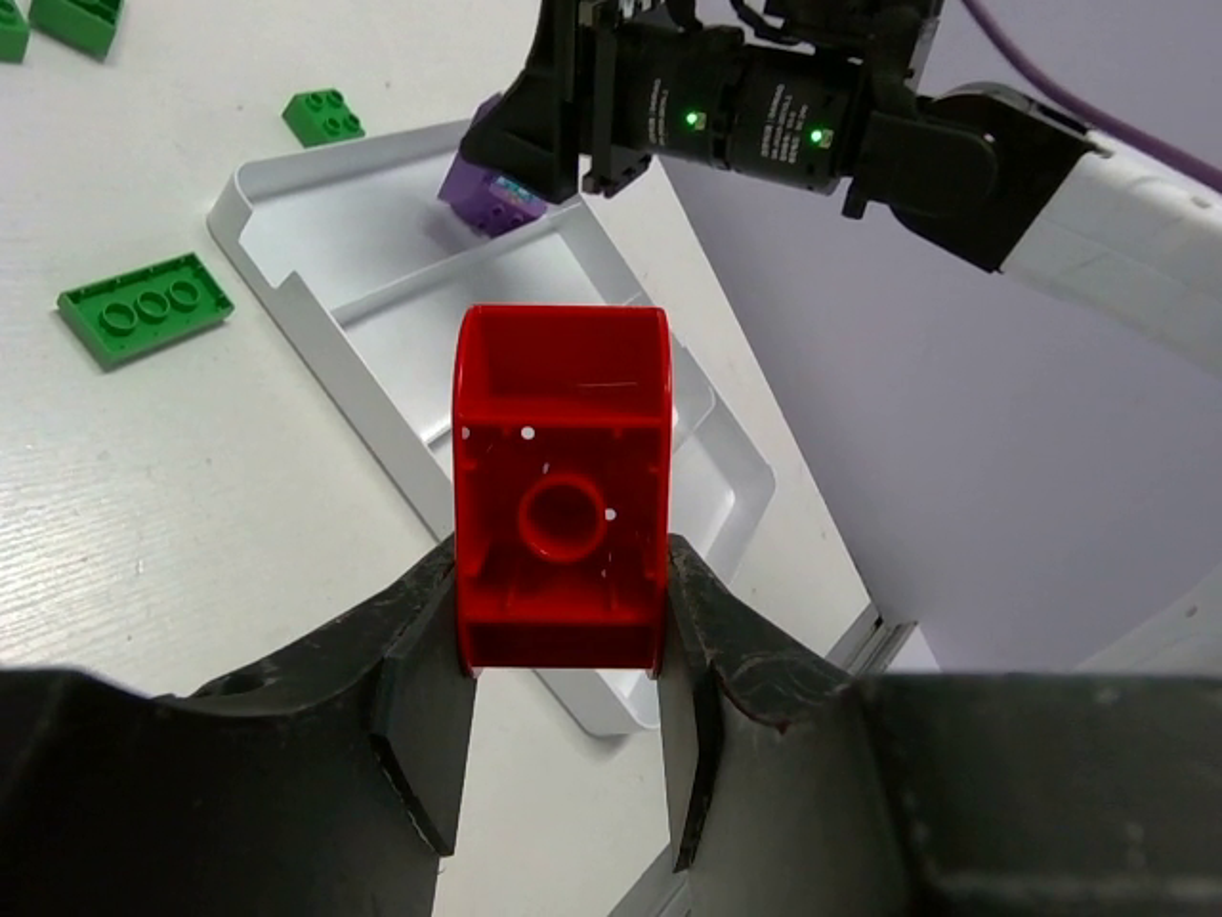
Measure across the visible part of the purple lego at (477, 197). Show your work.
Real size: about 6.0 cm
Opposite edges: (446, 182), (528, 223)
Size in the image = sqrt((528 - 446)^2 + (223 - 182)^2) = 92 px
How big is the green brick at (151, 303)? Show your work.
Real size: about 6.6 cm
Opposite edges: (76, 335), (212, 279)
Size in the image = sqrt((212 - 76)^2 + (335 - 279)^2) = 147 px
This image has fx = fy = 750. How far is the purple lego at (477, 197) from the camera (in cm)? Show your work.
Distance = focal length * real size / size in the image = 750 * 6.0 / 92 = 48.9 cm
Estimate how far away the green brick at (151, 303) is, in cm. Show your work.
Distance = focal length * real size / size in the image = 750 * 6.6 / 147 = 33.7 cm
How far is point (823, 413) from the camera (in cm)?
77.7
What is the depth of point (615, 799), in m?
0.43
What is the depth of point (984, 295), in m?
0.67
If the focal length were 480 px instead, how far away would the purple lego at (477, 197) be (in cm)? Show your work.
Distance = focal length * real size / size in the image = 480 * 6.0 / 92 = 31.3 cm
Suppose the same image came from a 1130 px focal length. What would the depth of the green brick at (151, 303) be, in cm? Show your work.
Distance = focal length * real size / size in the image = 1130 * 6.6 / 147 = 50.7 cm
